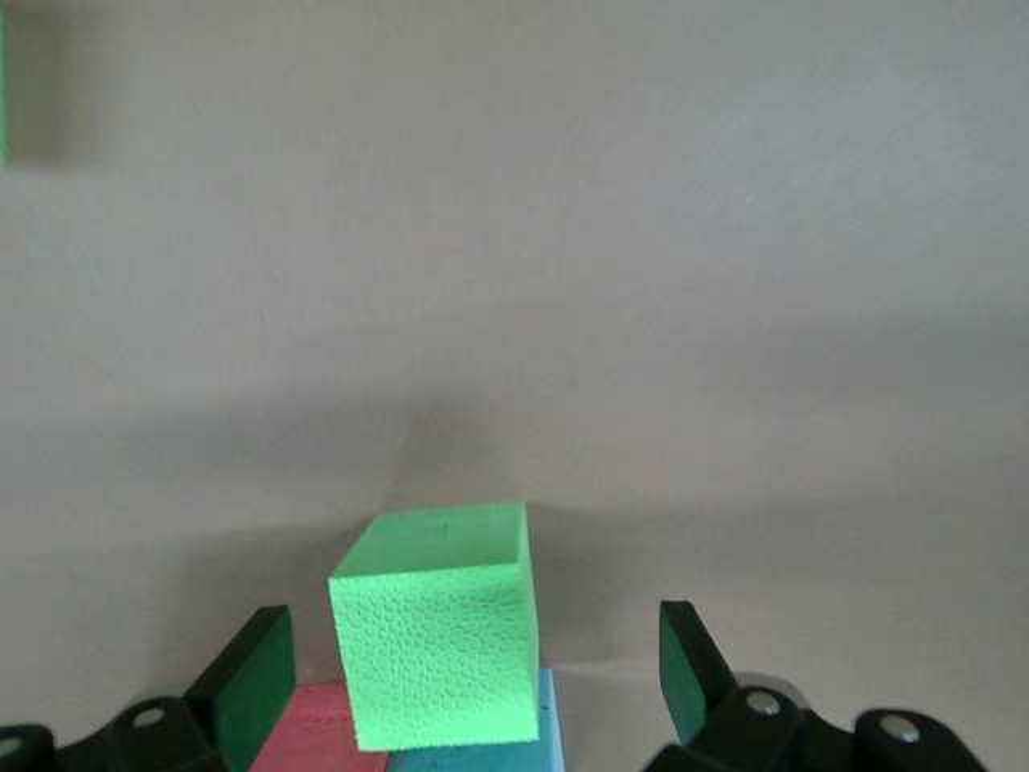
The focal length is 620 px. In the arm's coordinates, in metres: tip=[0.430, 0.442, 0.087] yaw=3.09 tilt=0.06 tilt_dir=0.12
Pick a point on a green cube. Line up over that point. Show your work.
Green cube: pixel (438, 628)
Going straight down, the gripper lands at: (483, 589)
Offset right in the picture: about -0.013 m
Offset up in the picture: about -0.012 m
Picture right, in the arm's axes = (cos(yaw), sin(yaw)) = (cos(3.09), sin(3.09)) = (-0.999, 0.052)
Picture up, in the arm's axes = (-sin(yaw), cos(yaw)) = (-0.052, -0.999)
Move = offset right * picture right + offset up * picture up = -0.013 * (-0.999, 0.052) + (-0.012) * (-0.052, -0.999) = (0.014, 0.011) m
New position = tip + move = (0.430, 0.442) + (0.014, 0.011) = (0.444, 0.453) m
Length of the move = sqrt(0.014^2 + 0.011^2) = 0.018 m
Lined up before moving (within 0.02 m)? 0.018 < 0.02, so yes
